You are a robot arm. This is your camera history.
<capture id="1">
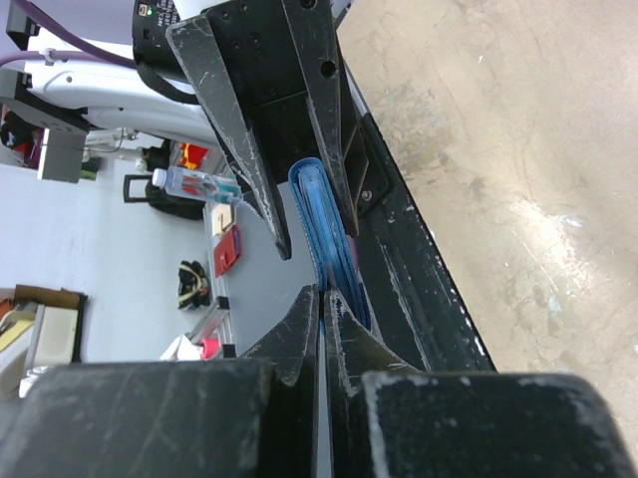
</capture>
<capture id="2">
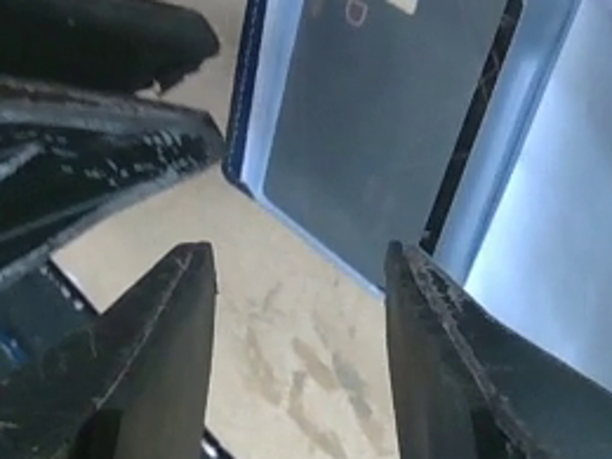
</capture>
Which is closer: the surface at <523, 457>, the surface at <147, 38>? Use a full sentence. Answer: Depth-wise, of the surface at <523, 457> and the surface at <147, 38>, the nearer is the surface at <523, 457>.
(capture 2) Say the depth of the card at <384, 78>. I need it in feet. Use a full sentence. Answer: Looking through the camera, the card at <384, 78> is about 0.7 feet away.
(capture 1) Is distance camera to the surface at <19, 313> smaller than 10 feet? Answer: yes
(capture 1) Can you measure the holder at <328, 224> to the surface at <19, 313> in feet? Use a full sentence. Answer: Measured in 3D, the distance from the holder at <328, 224> to the surface at <19, 313> is 8.6 feet.
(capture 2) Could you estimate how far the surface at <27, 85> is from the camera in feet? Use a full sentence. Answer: From where the picture was taken, the surface at <27, 85> is about 0.6 feet away.
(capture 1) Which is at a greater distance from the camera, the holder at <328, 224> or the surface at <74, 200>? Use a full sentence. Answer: As for the holder at <328, 224> and the surface at <74, 200>, the farther away is the surface at <74, 200>.
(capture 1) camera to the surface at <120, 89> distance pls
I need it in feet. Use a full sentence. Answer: From where the picture was taken, the surface at <120, 89> is about 1.2 feet away.
